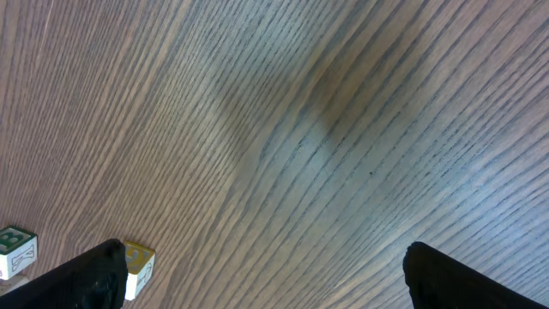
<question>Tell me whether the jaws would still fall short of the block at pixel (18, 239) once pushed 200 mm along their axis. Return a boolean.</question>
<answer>false</answer>
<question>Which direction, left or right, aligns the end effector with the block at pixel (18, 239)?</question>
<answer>left</answer>
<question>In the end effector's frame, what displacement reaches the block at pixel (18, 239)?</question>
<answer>left by 238 mm, then down by 109 mm, then forward by 127 mm</answer>
